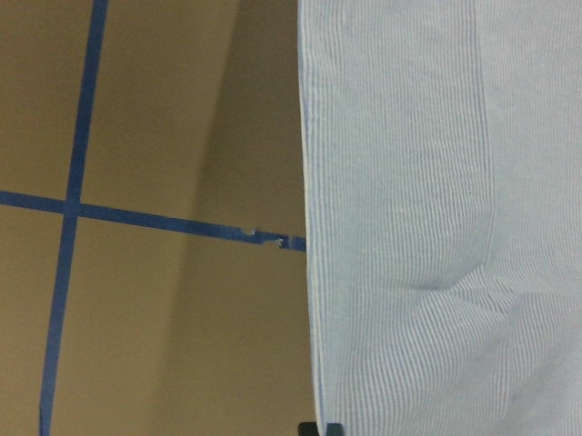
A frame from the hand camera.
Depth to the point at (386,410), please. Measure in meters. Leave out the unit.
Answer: 0.209
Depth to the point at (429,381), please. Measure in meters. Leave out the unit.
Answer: 0.229
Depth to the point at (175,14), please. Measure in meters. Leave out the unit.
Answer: 0.288
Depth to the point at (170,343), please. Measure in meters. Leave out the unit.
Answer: 0.311
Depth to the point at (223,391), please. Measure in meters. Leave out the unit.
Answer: 0.317
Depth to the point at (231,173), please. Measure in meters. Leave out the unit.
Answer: 0.300
